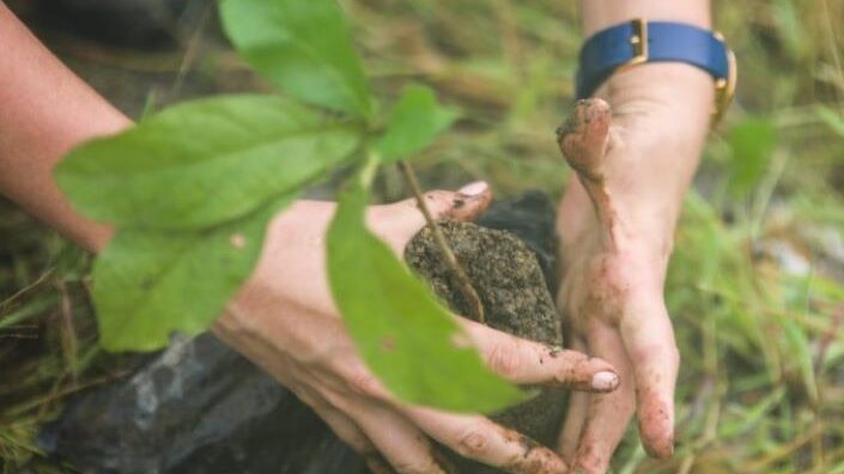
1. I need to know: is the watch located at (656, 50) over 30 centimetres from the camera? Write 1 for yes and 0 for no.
1
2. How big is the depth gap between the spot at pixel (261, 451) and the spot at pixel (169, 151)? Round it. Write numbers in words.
nineteen centimetres
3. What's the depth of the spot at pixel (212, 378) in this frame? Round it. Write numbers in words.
fifty-nine centimetres
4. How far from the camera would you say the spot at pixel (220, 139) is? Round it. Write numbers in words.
thirty-nine centimetres
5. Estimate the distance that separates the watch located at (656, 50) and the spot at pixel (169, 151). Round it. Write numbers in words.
twenty-eight centimetres
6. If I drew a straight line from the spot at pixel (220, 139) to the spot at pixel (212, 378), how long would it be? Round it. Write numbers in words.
twenty-two centimetres
